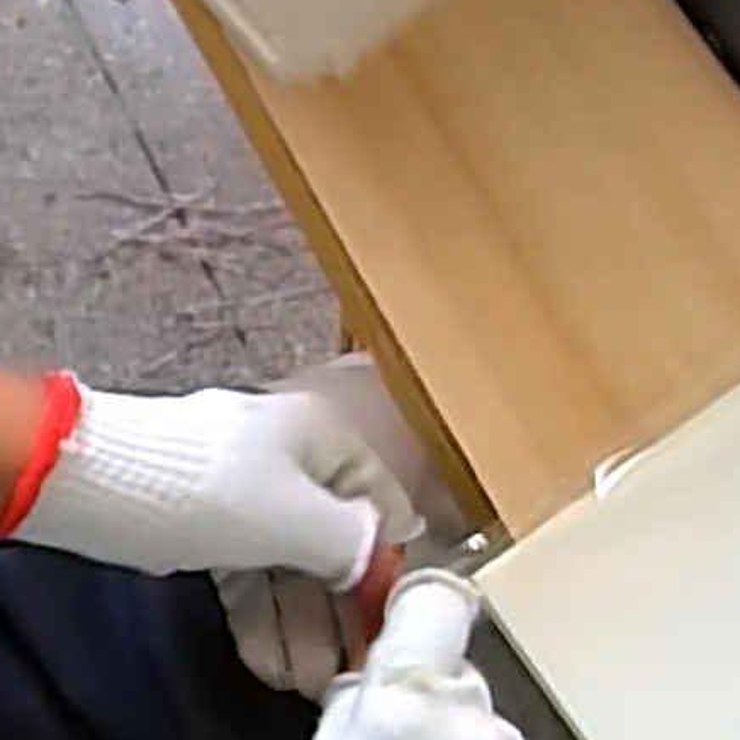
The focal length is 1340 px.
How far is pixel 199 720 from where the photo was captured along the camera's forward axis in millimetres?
500

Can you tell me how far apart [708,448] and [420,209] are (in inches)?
5.27

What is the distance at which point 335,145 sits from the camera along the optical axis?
49.0 cm

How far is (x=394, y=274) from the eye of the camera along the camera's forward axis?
485 mm

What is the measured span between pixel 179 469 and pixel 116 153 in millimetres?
1028

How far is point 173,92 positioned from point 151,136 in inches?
2.20

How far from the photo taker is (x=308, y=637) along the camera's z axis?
454 mm

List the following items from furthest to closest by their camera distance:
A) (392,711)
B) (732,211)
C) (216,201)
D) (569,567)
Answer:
(216,201) → (732,211) → (569,567) → (392,711)

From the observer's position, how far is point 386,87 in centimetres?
50.2

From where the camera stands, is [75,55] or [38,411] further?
[75,55]

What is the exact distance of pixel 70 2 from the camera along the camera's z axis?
1.44m

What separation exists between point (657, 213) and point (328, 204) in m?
0.12

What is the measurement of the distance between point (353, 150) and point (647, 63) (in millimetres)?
124

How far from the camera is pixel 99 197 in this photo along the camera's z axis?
1353mm

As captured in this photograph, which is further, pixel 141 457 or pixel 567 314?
pixel 567 314

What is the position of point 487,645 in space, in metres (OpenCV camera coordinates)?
(0.038, 0.088, 0.440)

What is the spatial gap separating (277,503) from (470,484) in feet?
0.28

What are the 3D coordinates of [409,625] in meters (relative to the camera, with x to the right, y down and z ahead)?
(0.011, 0.073, 0.394)

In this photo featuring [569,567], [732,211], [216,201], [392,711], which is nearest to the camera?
[392,711]

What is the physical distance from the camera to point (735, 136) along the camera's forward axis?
1.667 ft

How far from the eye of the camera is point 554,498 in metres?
0.45

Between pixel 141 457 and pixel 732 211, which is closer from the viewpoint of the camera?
pixel 141 457

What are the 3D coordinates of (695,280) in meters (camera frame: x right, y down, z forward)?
(0.117, -0.032, 0.484)
